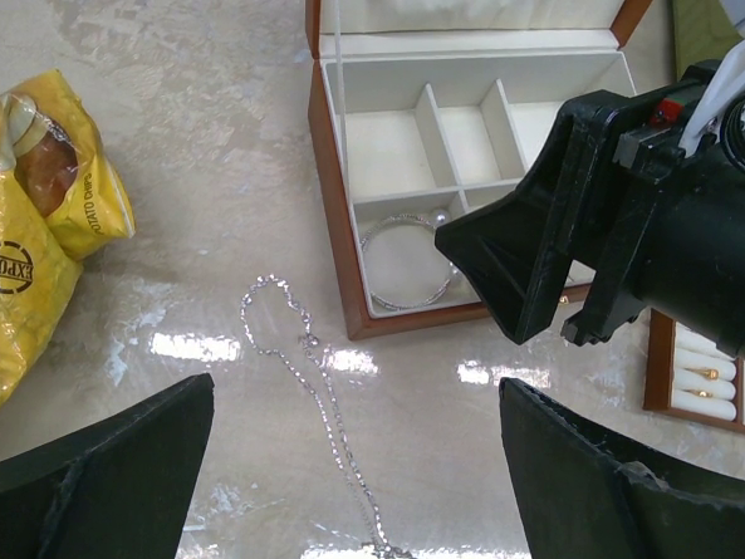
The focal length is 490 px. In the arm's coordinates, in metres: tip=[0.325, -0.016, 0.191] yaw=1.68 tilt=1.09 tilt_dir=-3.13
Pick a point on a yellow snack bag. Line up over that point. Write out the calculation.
Yellow snack bag: at (50, 201)
Where the gripper would land: (315, 406)
Error right in the picture: about -0.142 m
Error up in the picture: about 0.099 m
Picture right, in the arm's axes = (cos(yaw), sin(yaw)) = (cos(1.68), sin(1.68)) = (-0.109, 0.994)
Picture up, in the arm's axes = (-sin(yaw), cos(yaw)) = (-0.994, -0.109)
Move = error right * picture right + error up * picture up = -0.142 * (-0.109, 0.994) + 0.099 * (-0.994, -0.109) = (-0.083, -0.152) m
Target = tip + move = (0.325, -0.016) + (-0.083, -0.152) = (0.242, -0.168) m
Distance to move = sqrt((-0.083)^2 + (-0.152)^2) = 0.173 m
Lined up already (within 0.02 m)? 0.173 >= 0.02, so no
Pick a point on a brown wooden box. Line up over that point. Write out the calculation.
Brown wooden box: at (391, 47)
Where the gripper would land: (315, 406)
Error right in the picture: about 0.037 m
Error up in the picture: about 0.226 m
Picture right, in the arm's axes = (cos(yaw), sin(yaw)) = (cos(1.68), sin(1.68)) = (-0.109, 0.994)
Picture up, in the arm's axes = (-sin(yaw), cos(yaw)) = (-0.994, -0.109)
Move = error right * picture right + error up * picture up = 0.037 * (-0.109, 0.994) + 0.226 * (-0.994, -0.109) = (-0.229, 0.012) m
Target = tip + move = (0.325, -0.016) + (-0.229, 0.012) = (0.096, -0.004) m
Distance to move = sqrt((-0.229)^2 + 0.012^2) = 0.229 m
Lined up already (within 0.02 m)? 0.229 >= 0.02, so no
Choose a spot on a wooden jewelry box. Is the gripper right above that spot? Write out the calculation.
Wooden jewelry box: at (697, 383)
Where the gripper would land: (315, 406)
Error right in the picture: about 0.276 m
Error up in the picture: about 0.017 m
Picture right, in the arm's axes = (cos(yaw), sin(yaw)) = (cos(1.68), sin(1.68)) = (-0.109, 0.994)
Picture up, in the arm's axes = (-sin(yaw), cos(yaw)) = (-0.994, -0.109)
Move = error right * picture right + error up * picture up = 0.276 * (-0.109, 0.994) + 0.017 * (-0.994, -0.109) = (-0.047, 0.272) m
Target = tip + move = (0.325, -0.016) + (-0.047, 0.272) = (0.278, 0.256) m
Distance to move = sqrt((-0.047)^2 + 0.272^2) = 0.276 m
Lined up (within 0.02 m)? 0.276 >= 0.02, so no
